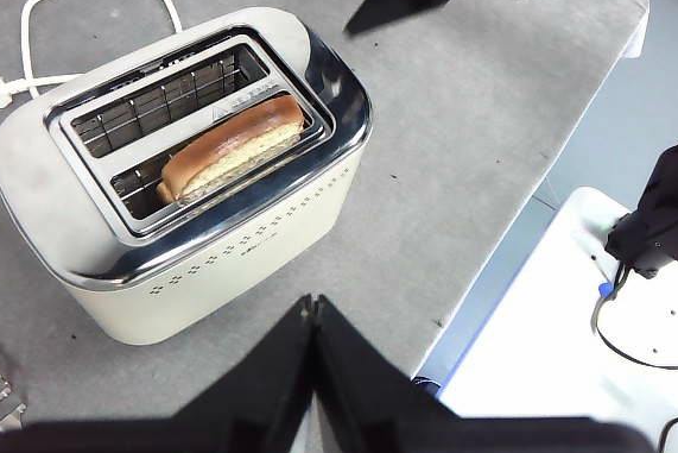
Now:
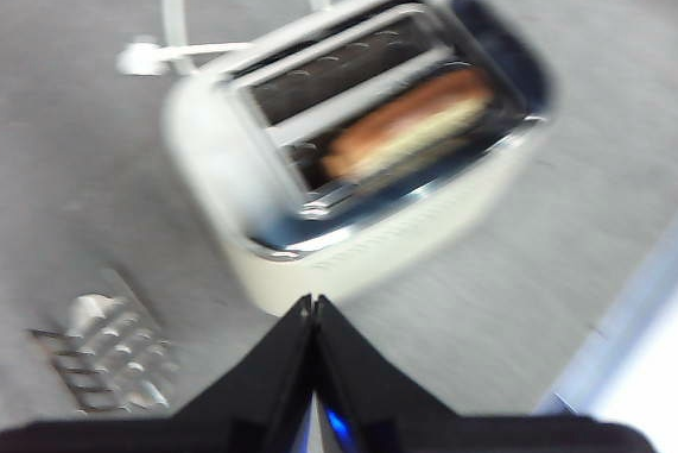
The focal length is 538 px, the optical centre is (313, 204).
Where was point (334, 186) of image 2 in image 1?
[163, 211]
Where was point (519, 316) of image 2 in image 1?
[373, 320]
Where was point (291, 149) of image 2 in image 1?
[120, 178]
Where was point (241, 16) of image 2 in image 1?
[94, 45]
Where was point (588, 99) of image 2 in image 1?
[427, 116]
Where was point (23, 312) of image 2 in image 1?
out of view
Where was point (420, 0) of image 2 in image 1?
[251, 31]
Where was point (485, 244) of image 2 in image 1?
[340, 255]
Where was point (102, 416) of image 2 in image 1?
out of view
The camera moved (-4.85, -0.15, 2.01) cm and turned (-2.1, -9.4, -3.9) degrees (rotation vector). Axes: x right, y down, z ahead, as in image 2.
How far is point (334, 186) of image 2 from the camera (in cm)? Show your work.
Match in image 1: (163, 211)
Lens distortion: small
With the camera's turn undone = (163, 211) rotated by (2.1, 9.4, 3.9) degrees = (255, 184)
Shift in x = 255 − 334 = -79 px
Pixels from centre = 255 − 313 = -58 px
Depth = (focal length × move right − pixels from centre × move ahead) ÷ shift = (538 × (-4.85) − (-58) × 2.01) ÷ (-79) = (-2609.3 − (-116.58)) ÷ (-79) = -2492.72 ÷ (-79) = 31.6 cm
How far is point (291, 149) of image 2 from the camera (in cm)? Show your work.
Match in image 1: (120, 178)
Lens distortion: small
With the camera's turn undone = (120, 178) rotated by (2.1, 9.4, 3.9) degrees = (217, 150)
Shift in x = 217 − 291 = -74 px
Pixels from centre = 217 − 313 = -96 px
Depth = (focal length × move right − pixels from centre × move ahead) ÷ shift = (538 × (-4.85) − (-96) × 2.01) ÷ (-74) = (-2609.3 − (-192.96)) ÷ (-74) = -2416.34 ÷ (-74) = 32.7 cm
